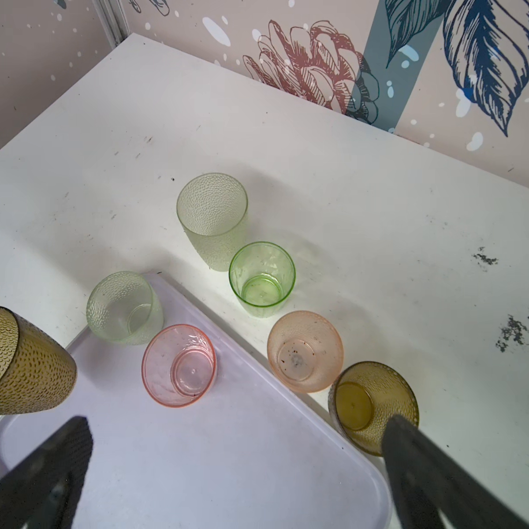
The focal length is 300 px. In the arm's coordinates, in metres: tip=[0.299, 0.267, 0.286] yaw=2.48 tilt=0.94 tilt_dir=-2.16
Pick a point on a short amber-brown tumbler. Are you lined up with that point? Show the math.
Short amber-brown tumbler: at (372, 402)
Where the gripper would land, going straight down: (256, 424)
Offset right in the image: about 0.129 m
Offset up in the image: about 0.020 m
Image right, in the arm's axes = (cos(yaw), sin(yaw)) = (cos(2.48), sin(2.48)) = (-0.789, 0.614)
Image up, in the arm's axes = (-sin(yaw), cos(yaw)) = (-0.614, -0.789)
Move = offset right * image right + offset up * image up = 0.129 * (-0.789, 0.614) + 0.020 * (-0.614, -0.789) = (-0.114, 0.063) m
New position = tip + move = (0.299, 0.267) + (-0.114, 0.063) = (0.185, 0.330) m
Distance to move = sqrt((-0.114)^2 + 0.063^2) = 0.130 m
Lined up (within 0.02 m)? 0.130 >= 0.02, so no
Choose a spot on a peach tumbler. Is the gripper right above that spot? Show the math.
Peach tumbler: at (305, 351)
Where the gripper would land, going straight down: (256, 424)
Offset right in the image: about 0.060 m
Offset up in the image: about 0.074 m
Image right, in the arm's axes = (cos(yaw), sin(yaw)) = (cos(2.48), sin(2.48)) = (-0.789, 0.614)
Image up, in the arm's axes = (-sin(yaw), cos(yaw)) = (-0.614, -0.789)
Move = offset right * image right + offset up * image up = 0.060 * (-0.789, 0.614) + 0.074 * (-0.614, -0.789) = (-0.093, -0.022) m
New position = tip + move = (0.299, 0.267) + (-0.093, -0.022) = (0.206, 0.245) m
Distance to move = sqrt((-0.093)^2 + (-0.022)^2) = 0.096 m
Lined up (within 0.02 m)? 0.096 >= 0.02, so no
